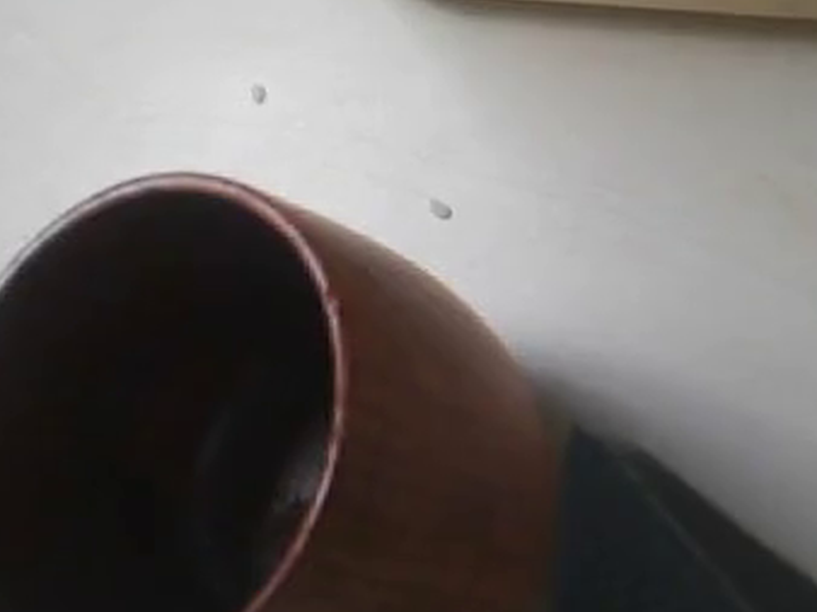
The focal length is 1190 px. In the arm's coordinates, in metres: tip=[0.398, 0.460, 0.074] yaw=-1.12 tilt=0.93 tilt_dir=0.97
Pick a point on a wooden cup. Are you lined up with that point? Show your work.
Wooden cup: at (257, 465)
Spot straight below the gripper: (342, 533)
Error right in the picture ≈ -0.048 m
Error up in the picture ≈ 0.022 m
Picture right, in the arm's axes = (cos(yaw), sin(yaw)) = (cos(-1.12), sin(-1.12)) = (0.436, -0.900)
Picture up, in the arm's axes = (-sin(yaw), cos(yaw)) = (0.900, 0.436)
Move = error right · picture right + error up · picture up = -0.048 · (0.436, -0.900) + 0.022 · (0.900, 0.436) = (-0.001, 0.053) m
Goal = tip + move = (0.398, 0.460) + (-0.001, 0.053) = (0.397, 0.513) m
Length of the move = √((-0.001)² + 0.053²) = 0.053 m
Lined up (within 0.02 m)? 0.053 ≥ 0.02, so no
